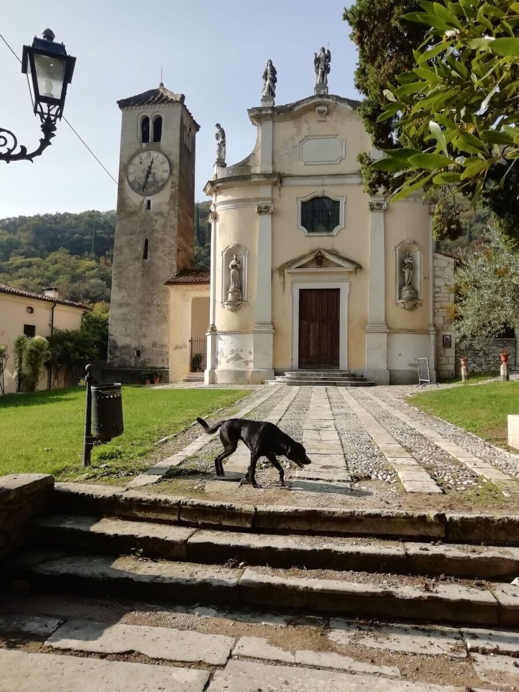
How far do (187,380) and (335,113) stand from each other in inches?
453

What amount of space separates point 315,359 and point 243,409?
839 cm

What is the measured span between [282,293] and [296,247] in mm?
1701

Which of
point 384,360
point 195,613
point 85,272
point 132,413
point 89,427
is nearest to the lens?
point 195,613

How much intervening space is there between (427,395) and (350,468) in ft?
24.3

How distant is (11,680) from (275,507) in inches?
71.6

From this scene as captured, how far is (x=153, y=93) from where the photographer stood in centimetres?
2425

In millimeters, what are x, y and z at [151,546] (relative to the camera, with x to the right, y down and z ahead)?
(-728, 1350, 3295)

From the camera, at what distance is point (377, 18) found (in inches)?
330

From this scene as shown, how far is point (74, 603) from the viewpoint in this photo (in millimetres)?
2889

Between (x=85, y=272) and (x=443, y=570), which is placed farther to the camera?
(x=85, y=272)

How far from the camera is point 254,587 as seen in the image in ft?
9.36

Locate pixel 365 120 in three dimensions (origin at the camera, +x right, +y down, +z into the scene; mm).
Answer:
(2131, -4521, 9797)

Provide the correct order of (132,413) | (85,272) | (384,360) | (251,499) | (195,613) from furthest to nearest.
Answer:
(85,272) > (384,360) > (132,413) > (251,499) > (195,613)

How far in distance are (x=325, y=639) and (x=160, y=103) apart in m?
25.5

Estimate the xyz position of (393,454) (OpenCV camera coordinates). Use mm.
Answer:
(1472, 1193, 5371)

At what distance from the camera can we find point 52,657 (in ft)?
7.73

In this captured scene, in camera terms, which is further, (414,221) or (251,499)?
(414,221)

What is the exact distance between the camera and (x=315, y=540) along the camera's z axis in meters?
3.27

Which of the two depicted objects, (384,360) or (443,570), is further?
(384,360)

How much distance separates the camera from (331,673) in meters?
2.27

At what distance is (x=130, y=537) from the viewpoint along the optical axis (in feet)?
10.9

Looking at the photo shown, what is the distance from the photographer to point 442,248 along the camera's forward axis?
125 ft
